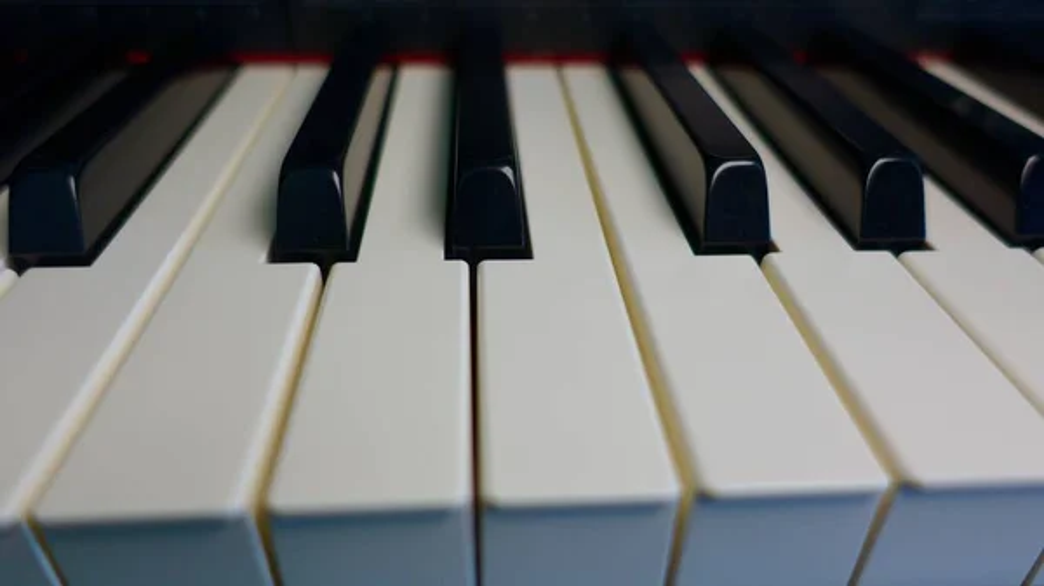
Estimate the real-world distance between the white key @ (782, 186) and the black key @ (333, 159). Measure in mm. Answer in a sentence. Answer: They're about 93mm apart.
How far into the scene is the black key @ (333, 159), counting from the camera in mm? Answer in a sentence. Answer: It's 217mm away.
